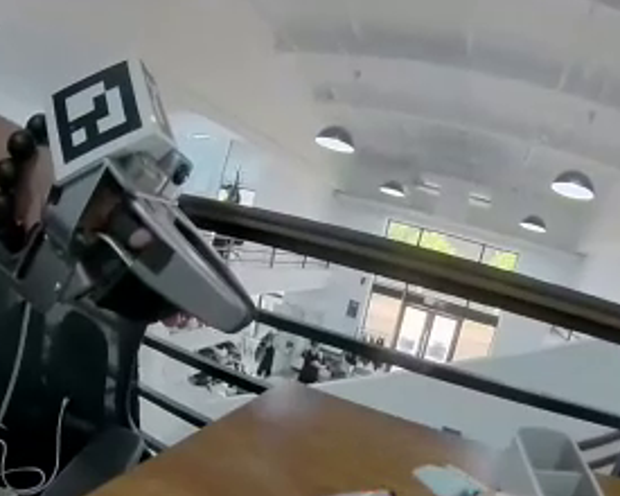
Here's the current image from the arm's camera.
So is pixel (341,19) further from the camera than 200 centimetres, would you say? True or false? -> true
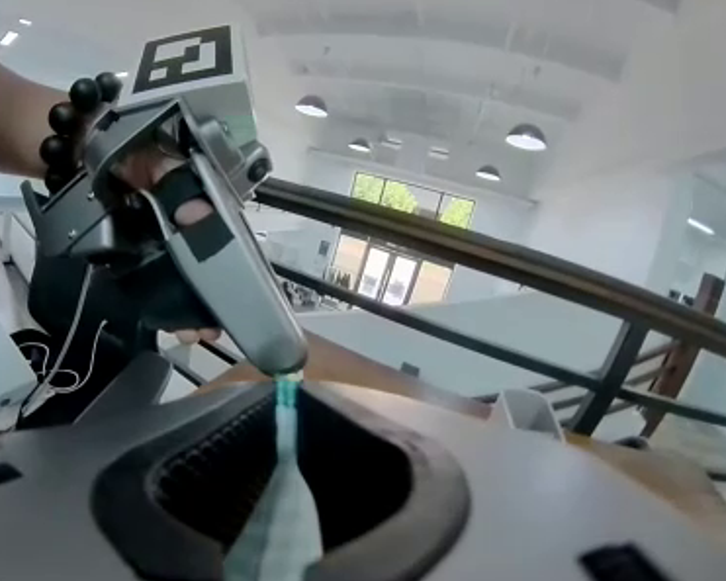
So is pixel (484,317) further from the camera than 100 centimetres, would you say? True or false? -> true
